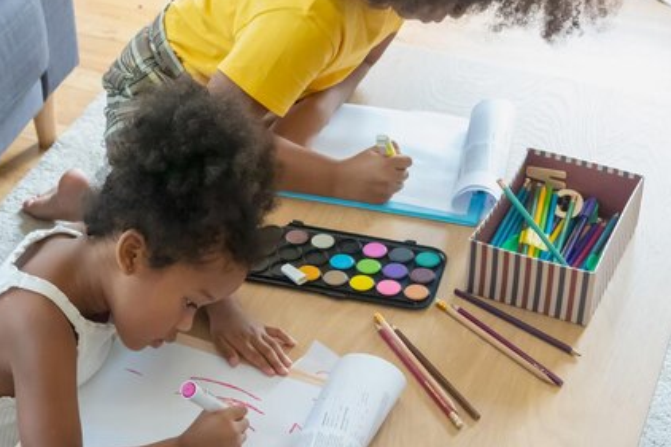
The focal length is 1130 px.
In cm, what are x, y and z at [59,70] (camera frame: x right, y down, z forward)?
(-55, -30, 223)

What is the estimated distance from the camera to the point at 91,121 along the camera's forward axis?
2335mm

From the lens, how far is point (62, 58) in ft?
7.33

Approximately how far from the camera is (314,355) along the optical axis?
1.13 m

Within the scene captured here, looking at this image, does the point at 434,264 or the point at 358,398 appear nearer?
the point at 358,398

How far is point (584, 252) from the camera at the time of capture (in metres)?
1.23

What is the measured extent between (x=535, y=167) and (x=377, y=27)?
0.32 m

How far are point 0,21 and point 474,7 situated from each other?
3.09 ft

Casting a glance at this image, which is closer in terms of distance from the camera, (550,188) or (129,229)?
(129,229)

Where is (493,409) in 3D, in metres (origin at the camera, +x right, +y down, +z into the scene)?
(0.15, 0.18, 1.07)

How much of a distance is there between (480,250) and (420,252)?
11 cm

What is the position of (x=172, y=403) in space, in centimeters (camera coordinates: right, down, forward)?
(-15, 17, 107)

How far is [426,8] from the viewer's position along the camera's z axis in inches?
54.3

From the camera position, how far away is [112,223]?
41.6 inches

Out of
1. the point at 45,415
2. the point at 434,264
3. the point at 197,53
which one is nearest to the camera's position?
the point at 45,415

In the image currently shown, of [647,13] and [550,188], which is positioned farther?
[647,13]

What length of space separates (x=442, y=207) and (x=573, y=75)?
1384 millimetres

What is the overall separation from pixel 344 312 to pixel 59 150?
124 cm

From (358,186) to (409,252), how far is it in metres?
0.11

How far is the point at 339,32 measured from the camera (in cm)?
142

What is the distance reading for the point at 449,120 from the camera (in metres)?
1.49

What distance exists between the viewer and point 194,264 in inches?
40.4

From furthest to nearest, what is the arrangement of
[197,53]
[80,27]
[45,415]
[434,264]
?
[80,27] → [197,53] → [434,264] → [45,415]
